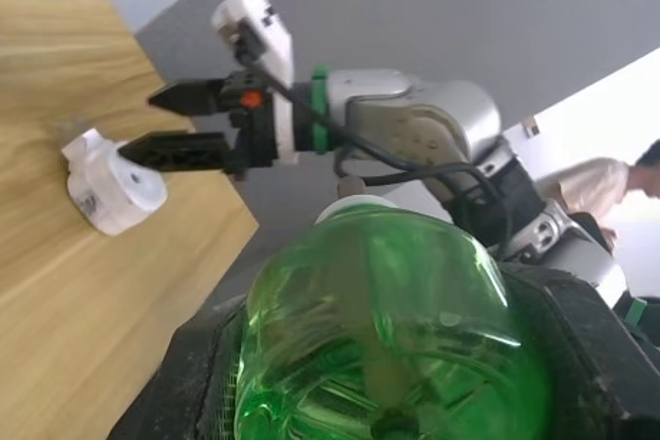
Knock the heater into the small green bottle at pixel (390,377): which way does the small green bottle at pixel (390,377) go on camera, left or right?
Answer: right
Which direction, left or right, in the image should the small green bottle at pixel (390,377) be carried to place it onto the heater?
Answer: left
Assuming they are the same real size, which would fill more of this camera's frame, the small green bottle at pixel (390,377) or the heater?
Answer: the small green bottle
